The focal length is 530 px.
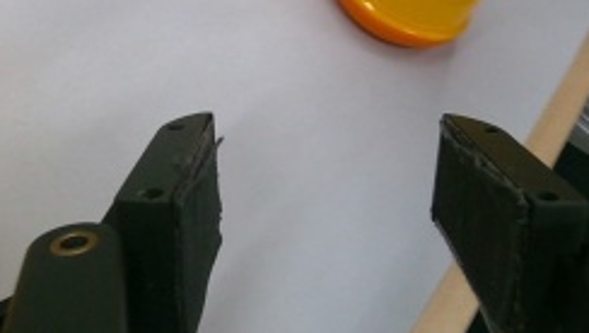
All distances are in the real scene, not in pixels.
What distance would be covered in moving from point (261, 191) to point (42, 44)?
9.0 cm

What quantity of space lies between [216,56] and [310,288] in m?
0.092

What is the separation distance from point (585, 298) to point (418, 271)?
109 mm

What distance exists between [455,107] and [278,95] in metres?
0.079

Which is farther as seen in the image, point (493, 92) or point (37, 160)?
point (493, 92)

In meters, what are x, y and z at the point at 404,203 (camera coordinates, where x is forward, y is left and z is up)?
(0.193, -0.040, -0.014)

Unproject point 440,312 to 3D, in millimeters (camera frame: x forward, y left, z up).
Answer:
(179, -50, -50)

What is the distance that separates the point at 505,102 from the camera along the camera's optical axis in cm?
23.5

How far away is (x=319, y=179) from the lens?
0.187 meters

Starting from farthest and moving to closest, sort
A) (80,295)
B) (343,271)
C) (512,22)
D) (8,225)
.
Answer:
(512,22) > (343,271) > (8,225) > (80,295)

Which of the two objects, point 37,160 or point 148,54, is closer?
point 37,160

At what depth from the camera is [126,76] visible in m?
0.182

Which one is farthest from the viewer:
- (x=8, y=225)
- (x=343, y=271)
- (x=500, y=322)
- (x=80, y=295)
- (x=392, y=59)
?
(x=392, y=59)

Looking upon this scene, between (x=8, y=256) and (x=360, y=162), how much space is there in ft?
0.389

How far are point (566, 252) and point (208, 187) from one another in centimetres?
6.0

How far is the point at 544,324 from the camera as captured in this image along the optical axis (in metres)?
0.082

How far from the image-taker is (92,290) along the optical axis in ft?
0.215

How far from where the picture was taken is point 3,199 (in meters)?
0.151

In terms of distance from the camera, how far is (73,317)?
61mm

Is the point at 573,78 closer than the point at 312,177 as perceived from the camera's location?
No

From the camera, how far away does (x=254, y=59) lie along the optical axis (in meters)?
0.202

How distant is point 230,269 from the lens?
0.163 meters

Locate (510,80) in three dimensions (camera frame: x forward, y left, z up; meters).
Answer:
(0.242, -0.100, 0.040)
